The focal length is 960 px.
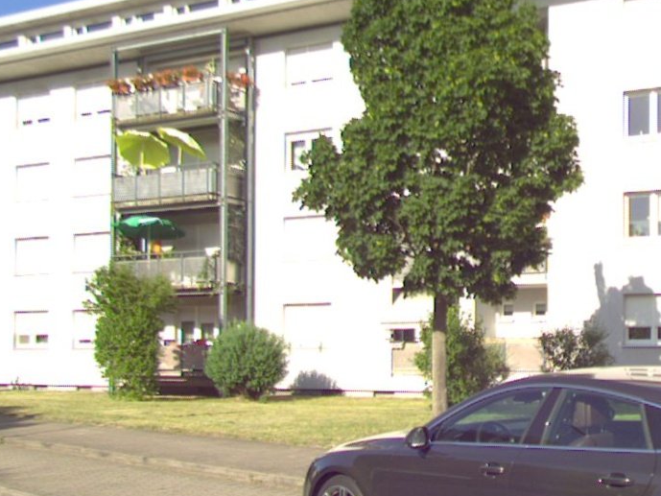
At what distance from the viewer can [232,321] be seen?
3420 centimetres

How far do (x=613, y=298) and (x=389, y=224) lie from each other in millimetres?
12748

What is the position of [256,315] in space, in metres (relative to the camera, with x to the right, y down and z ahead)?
(-2.30, 2.21, 32.87)

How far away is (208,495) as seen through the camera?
11324 mm

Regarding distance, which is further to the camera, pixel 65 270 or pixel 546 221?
pixel 65 270

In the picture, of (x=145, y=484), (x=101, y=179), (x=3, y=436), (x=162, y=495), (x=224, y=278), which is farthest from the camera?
(x=101, y=179)

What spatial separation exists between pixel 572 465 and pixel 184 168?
3190 centimetres

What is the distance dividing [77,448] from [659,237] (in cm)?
1588

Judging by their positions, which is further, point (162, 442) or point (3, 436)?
point (3, 436)

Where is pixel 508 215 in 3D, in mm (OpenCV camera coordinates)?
(2731, -505, 14547)

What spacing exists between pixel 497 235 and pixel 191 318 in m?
22.2

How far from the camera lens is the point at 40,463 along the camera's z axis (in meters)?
15.3

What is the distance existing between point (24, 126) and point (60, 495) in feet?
102

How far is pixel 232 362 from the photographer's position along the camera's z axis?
27.9 meters

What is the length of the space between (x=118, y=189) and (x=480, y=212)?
72.3 ft

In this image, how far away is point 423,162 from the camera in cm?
1453

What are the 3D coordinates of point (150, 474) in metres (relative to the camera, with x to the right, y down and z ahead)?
(-2.31, 2.91, 13.17)

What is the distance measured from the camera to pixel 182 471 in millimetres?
12657

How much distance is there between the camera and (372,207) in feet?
47.4

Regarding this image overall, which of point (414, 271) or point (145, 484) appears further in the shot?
point (414, 271)

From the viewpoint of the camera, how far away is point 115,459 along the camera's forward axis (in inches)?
575

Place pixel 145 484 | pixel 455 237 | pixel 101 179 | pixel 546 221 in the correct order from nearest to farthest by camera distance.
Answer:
pixel 145 484, pixel 455 237, pixel 546 221, pixel 101 179

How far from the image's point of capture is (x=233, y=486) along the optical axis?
37.8 feet
